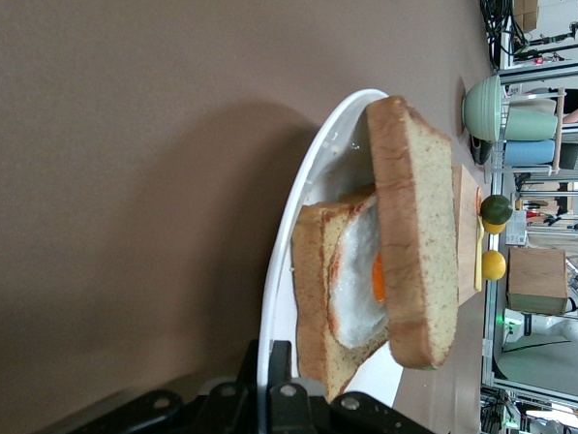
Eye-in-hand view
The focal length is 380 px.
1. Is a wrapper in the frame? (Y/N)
N
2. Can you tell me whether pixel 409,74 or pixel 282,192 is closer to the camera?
Pixel 282,192
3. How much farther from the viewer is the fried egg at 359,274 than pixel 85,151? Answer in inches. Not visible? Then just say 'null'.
Around 2.8in
